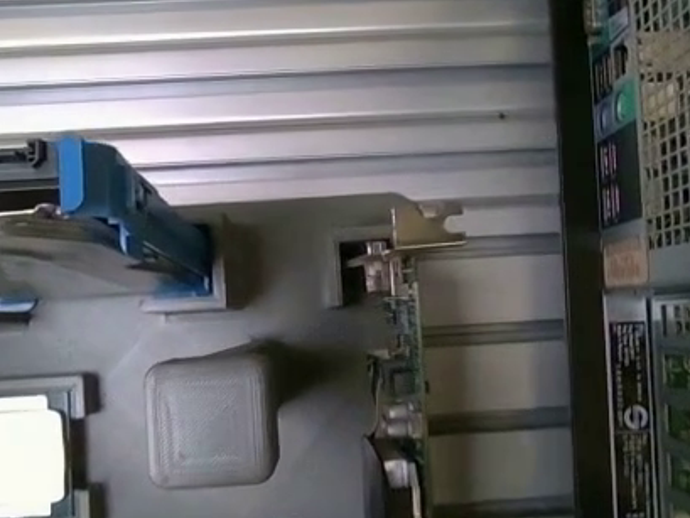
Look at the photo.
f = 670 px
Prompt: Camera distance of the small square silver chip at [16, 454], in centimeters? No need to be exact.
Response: 27 centimeters

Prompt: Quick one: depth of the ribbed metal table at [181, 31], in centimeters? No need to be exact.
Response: 31 centimeters

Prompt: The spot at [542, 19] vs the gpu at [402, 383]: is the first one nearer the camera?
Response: no

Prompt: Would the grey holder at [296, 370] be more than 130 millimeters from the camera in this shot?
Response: yes

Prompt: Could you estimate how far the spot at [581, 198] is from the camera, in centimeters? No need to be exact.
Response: 29 centimeters

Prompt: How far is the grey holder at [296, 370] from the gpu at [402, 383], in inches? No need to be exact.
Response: 3 inches

